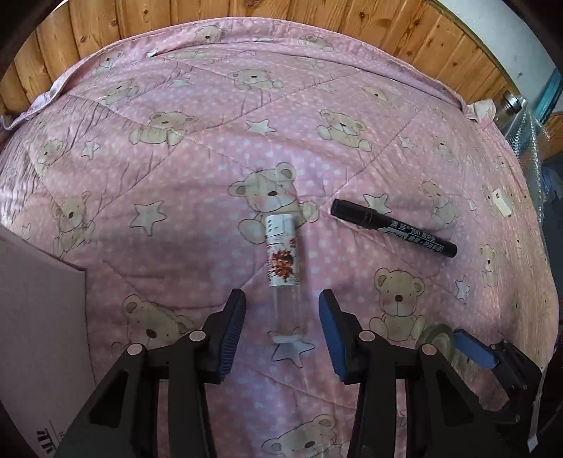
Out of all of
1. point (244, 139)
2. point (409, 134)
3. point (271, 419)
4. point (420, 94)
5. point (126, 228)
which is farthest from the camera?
point (420, 94)

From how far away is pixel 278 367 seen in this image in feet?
0.372

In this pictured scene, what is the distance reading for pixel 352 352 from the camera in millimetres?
71

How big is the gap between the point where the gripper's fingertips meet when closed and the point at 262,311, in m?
0.016

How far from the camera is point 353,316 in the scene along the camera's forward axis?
9.3cm

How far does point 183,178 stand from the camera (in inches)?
5.67

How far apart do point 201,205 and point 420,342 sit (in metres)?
0.193

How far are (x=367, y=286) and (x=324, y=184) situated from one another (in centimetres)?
8.2

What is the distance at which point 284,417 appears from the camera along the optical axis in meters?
0.101

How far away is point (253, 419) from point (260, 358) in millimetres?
44

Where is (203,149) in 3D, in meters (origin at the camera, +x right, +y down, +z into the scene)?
(-0.062, -0.072, 0.154)

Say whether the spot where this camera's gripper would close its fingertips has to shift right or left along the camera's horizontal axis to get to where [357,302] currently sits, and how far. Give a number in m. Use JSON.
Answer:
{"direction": "right", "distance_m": 0.051}

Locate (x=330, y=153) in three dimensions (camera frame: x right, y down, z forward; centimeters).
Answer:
(4.3, -7.5, 17.6)

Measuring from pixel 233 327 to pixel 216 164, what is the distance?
0.117 meters

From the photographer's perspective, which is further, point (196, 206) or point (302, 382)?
point (196, 206)

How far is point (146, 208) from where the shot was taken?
132 mm

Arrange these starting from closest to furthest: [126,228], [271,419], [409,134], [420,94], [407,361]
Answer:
[407,361] → [271,419] → [126,228] → [409,134] → [420,94]

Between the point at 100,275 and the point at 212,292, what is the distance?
87mm

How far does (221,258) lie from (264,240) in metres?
0.029

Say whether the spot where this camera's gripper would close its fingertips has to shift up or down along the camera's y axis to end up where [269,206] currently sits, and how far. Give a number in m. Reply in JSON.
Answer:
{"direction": "up", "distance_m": 0.057}

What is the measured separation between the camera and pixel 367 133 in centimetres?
19.9

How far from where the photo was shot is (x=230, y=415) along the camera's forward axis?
9.7cm

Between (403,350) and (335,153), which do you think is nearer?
(403,350)

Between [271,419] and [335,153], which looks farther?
[335,153]

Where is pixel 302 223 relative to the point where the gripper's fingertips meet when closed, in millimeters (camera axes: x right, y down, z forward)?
(15, -45, 16)

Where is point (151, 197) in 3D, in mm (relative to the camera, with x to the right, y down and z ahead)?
(-94, -30, 135)

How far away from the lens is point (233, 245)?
0.134 m
